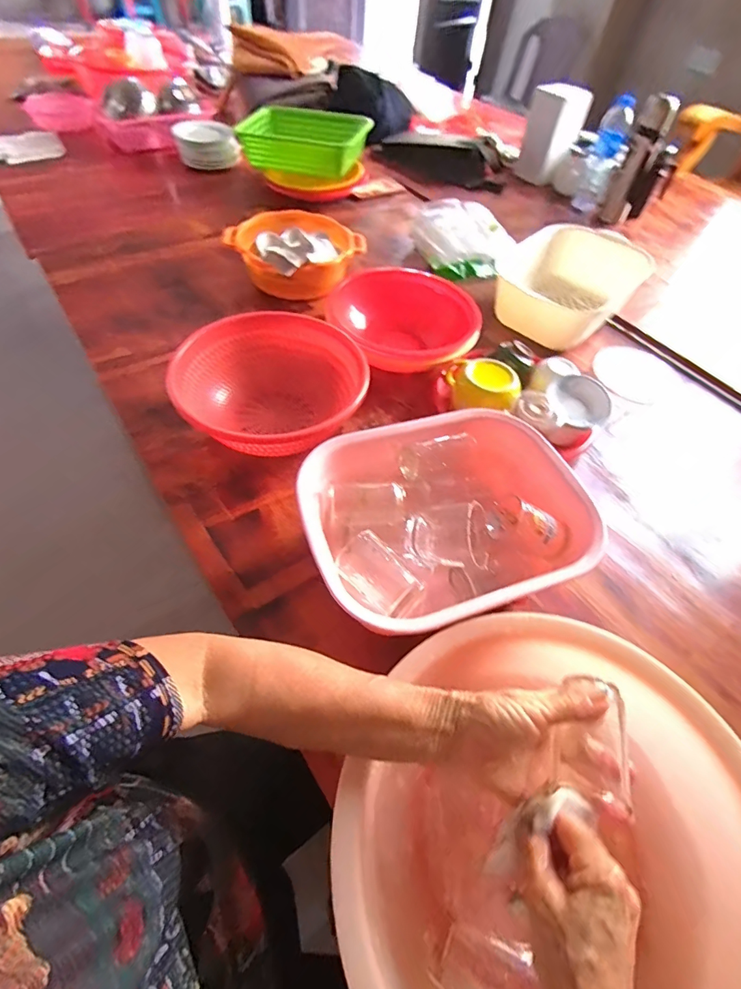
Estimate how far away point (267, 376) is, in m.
0.60
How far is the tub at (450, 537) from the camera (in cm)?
50.6
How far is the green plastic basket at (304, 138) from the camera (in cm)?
114.8
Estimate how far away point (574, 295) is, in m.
0.79
